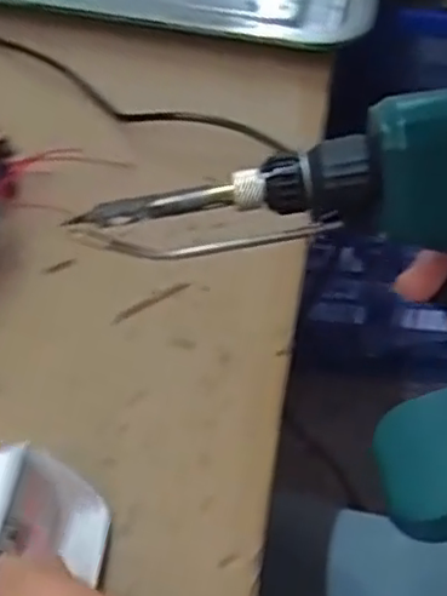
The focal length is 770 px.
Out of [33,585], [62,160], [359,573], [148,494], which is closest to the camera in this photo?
[33,585]

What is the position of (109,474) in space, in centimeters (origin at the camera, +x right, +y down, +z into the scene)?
(-4.7, 7.3, 31.9)

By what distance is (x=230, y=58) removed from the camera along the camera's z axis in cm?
51.4

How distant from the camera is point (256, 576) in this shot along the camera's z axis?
294mm

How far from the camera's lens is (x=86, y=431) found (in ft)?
1.091

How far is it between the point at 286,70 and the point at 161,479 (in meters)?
0.296

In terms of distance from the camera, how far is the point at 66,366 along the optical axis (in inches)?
14.13

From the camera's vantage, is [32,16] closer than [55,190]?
No

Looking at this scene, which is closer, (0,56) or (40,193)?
(40,193)

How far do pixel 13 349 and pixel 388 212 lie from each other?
19.9 centimetres

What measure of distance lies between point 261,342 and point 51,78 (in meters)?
0.235

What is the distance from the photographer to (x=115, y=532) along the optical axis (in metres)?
0.302

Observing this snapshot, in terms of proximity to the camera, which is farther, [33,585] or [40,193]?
[40,193]

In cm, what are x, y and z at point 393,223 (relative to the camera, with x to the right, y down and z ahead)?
(5.5, -2.4, 24.7)

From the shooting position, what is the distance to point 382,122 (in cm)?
23.2

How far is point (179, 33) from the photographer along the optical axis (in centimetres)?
51.4

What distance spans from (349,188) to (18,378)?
7.51 inches

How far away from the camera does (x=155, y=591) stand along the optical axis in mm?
286

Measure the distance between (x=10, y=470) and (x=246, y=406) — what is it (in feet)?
0.368

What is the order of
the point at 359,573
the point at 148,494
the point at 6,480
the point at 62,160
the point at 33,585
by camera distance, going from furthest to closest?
the point at 359,573 > the point at 62,160 > the point at 148,494 > the point at 6,480 > the point at 33,585

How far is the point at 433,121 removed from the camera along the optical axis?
0.222 metres

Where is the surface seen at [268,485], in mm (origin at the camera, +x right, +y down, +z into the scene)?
(19, 78, 320)

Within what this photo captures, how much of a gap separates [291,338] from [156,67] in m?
0.239
